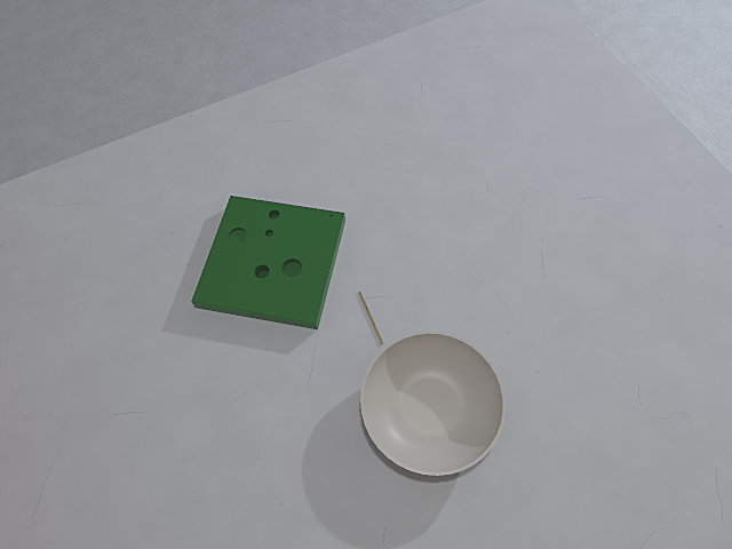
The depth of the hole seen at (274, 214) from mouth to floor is 1.3 cm.
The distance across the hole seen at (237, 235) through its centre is 2.5 cm.
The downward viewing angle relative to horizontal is 64 degrees.
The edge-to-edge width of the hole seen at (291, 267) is 2.6 cm.
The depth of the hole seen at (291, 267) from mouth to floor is 1.0 cm.
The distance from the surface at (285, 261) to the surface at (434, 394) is 24.8 cm.
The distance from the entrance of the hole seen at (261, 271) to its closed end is 1.7 cm.
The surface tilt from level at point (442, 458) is 39 degrees.
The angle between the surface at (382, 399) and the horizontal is 34 degrees.
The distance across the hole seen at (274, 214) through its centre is 1.5 cm.
